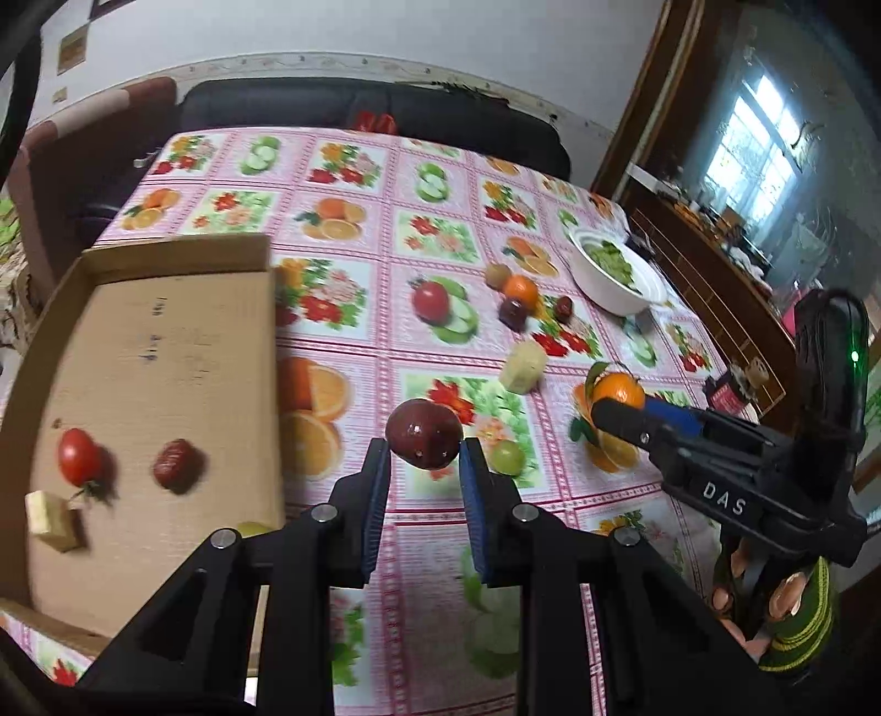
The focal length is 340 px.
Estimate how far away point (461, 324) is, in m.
0.293
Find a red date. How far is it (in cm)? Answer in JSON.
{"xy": [175, 466], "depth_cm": 13.7}
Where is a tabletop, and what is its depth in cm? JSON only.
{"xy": [385, 258], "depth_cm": 32.7}
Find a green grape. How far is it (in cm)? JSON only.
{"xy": [507, 456], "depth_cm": 20.1}
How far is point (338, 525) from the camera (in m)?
0.075
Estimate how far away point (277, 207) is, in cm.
33.7
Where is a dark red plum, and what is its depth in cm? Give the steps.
Location: (423, 432)
Edge pixels: (412, 465), (434, 402)
Span in the image = sqrt((434 - 412)^2 + (465 - 402)^2) = 67 px
Real span ≈ 2.5 cm
Distance from the camera = focal length * real span / span in the image = 340 * 2.5 / 67 = 12.7 cm
